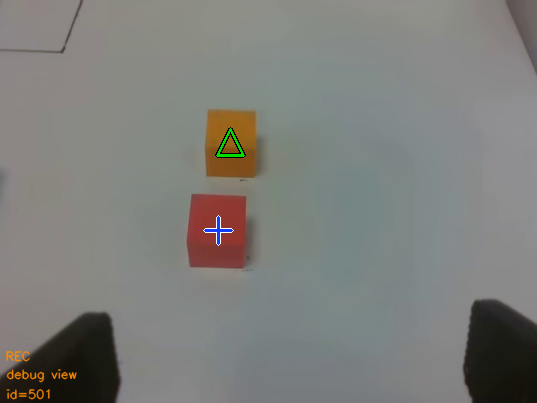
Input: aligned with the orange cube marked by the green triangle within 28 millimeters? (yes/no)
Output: No
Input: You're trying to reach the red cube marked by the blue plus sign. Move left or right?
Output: Left
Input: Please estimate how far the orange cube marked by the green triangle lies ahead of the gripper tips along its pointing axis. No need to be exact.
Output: 299 millimeters
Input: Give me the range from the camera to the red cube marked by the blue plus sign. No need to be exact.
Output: 362 millimeters
